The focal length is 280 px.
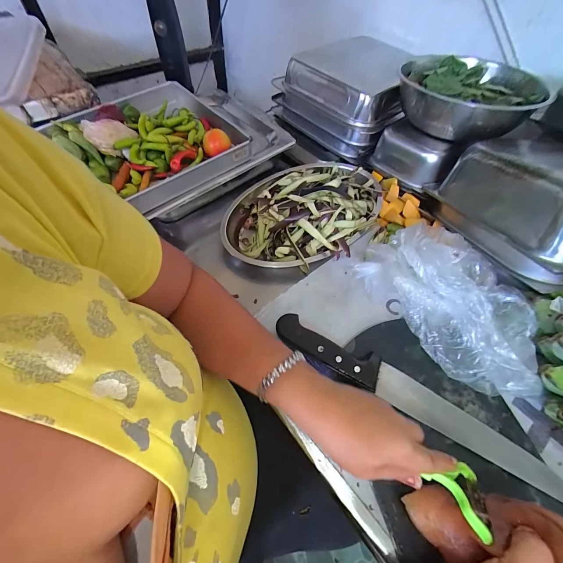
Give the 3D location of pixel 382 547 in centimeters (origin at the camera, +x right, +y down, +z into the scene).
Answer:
(10.4, 27.5, 29.1)

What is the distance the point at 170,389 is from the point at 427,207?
20.51 inches

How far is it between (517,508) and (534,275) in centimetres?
27.1

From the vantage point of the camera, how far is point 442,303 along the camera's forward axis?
358mm

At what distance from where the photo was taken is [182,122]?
495mm

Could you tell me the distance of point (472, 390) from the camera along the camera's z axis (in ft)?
1.192

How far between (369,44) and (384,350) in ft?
2.523

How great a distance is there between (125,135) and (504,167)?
57.2cm

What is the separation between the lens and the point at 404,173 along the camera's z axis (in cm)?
54.6

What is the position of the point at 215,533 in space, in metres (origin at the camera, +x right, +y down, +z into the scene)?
(-0.053, 0.200, 0.224)

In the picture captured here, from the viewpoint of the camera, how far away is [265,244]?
18.06 inches

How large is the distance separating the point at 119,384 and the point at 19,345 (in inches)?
1.84

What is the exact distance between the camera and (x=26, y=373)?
0.382 ft

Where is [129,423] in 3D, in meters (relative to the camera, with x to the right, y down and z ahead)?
(-0.079, 0.073, 0.145)

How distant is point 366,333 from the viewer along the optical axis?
39.0 centimetres

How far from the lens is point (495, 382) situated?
349mm

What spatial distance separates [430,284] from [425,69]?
0.466 m

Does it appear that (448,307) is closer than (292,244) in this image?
Yes

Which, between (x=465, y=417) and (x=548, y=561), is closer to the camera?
(x=548, y=561)

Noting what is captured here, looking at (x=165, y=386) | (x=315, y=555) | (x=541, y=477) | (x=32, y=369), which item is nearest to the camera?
(x=32, y=369)

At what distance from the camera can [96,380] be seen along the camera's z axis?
0.137 meters

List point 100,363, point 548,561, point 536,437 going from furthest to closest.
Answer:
point 536,437, point 548,561, point 100,363

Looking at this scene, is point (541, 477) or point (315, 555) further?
point (315, 555)
